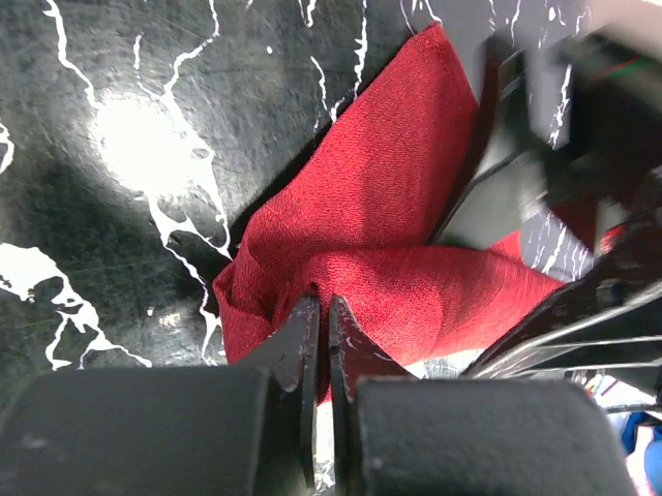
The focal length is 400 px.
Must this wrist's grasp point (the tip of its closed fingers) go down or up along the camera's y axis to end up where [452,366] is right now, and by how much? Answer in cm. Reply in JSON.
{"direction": "down", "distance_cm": 6.0}

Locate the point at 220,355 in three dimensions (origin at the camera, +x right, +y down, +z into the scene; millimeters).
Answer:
(-45, 42, 164)

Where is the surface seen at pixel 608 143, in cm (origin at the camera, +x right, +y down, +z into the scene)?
(10.5, -4.1, 15.2)

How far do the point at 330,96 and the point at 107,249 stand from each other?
3.88 inches

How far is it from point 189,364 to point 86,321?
4.5cm

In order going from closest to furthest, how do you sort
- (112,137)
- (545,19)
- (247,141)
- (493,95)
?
(112,137) < (247,141) < (493,95) < (545,19)

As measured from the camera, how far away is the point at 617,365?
15.7 centimetres

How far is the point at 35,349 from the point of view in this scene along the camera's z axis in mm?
122

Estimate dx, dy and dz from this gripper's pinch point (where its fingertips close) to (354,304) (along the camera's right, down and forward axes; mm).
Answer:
(10, 1, 5)

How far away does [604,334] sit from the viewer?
14.4cm

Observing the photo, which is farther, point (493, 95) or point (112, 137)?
point (493, 95)

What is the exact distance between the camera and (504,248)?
25.0cm

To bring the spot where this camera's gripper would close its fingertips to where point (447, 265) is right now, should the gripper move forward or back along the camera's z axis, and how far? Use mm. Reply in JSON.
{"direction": "forward", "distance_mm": 41}

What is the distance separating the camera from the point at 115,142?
0.119 m

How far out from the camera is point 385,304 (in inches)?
6.25

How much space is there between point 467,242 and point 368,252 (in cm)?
6.9

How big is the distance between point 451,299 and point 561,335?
0.048m

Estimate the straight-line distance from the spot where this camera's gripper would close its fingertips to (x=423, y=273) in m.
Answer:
0.051

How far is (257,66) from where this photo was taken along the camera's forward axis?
0.138m

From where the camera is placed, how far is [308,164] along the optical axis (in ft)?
0.523

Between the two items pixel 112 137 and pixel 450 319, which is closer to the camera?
pixel 112 137

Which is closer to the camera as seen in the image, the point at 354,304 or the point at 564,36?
the point at 354,304

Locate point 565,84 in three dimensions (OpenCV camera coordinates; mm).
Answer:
(156, -112, 267)

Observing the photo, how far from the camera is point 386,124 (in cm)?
17.8

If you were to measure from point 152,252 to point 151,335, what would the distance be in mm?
31

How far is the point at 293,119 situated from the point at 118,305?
90 mm

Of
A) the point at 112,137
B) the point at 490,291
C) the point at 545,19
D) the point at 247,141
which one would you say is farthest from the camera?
the point at 545,19
